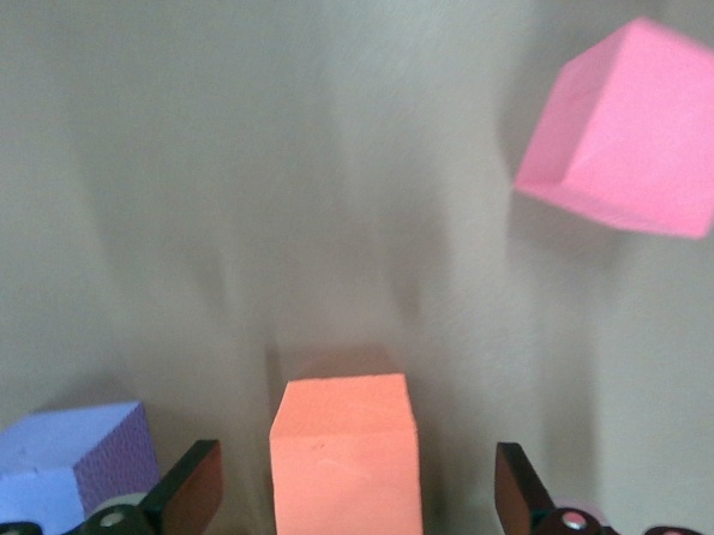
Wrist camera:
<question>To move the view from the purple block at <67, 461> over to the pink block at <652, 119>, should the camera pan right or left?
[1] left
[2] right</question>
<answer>2</answer>
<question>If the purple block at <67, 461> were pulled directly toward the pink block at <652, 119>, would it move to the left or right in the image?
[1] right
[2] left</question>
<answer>1</answer>
